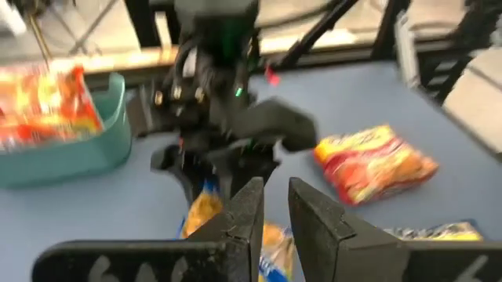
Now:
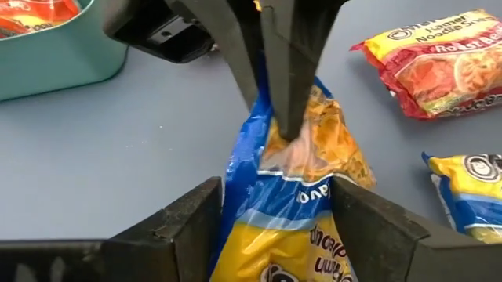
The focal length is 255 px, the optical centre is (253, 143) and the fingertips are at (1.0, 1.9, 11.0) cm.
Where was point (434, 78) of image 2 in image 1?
[357, 176]
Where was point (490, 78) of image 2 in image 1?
[389, 177]
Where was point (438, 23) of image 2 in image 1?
[359, 136]
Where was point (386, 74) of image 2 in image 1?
[327, 172]
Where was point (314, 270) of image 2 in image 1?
out of view
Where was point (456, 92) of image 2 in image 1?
[370, 186]
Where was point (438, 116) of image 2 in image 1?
[360, 203]
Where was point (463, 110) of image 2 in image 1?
[377, 197]
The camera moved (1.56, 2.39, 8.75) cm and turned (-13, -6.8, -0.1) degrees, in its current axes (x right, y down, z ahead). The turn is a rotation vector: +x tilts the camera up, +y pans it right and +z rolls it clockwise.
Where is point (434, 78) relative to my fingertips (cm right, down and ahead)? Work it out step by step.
In image 1: (357, 176)
Lens distortion: small
Without the rotation = (357, 176) rotated by (13, 6.8, 0.1) degrees = (394, 118)
Shift in x = 394 - 434 = -40 px
Pixels from centre = 394 - 253 = 141 px
Depth = (focal length × move right - pixels from centre × move ahead) / shift = (255 × 1.56 - 141 × 8.75) / (-40) = (397.8 - 1233.75) / (-40) = -835.95 / (-40) = 20.9 cm
Right of the camera ≈ 15.1 cm
Down from the camera ≈ -5.4 cm
From the fingertips = (right, down, depth) - fingertips = (15.1, -5.4, 20.9) - (1.0, 1.9, 11.0) = (14.1, -7.3, 9.9) cm
Would the fingertips close on that exact spot? no
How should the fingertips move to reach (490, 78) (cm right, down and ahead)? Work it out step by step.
In image 1: (389, 177)
Lens distortion: small
Without the rotation = (389, 177) rotated by (13, 6.8, 0.1) degrees = (430, 119)
Shift in x = 430 - 490 = -60 px
Pixels from centre = 430 - 253 = 177 px
Depth = (focal length × move right - pixels from centre × move ahead) / shift = (255 × 1.56 - 177 × 8.75) / (-60) = (397.8 - 1548.75) / (-60) = -1150.95 / (-60) = 19.2 cm
Right of the camera ≈ 18.1 cm
Down from the camera ≈ -4.9 cm
From the fingertips = (right, down, depth) - fingertips = (18.1, -4.9, 19.2) - (1.0, 1.9, 11.0) = (17.1, -6.8, 8.2) cm
Would the fingertips close on that exact spot? no
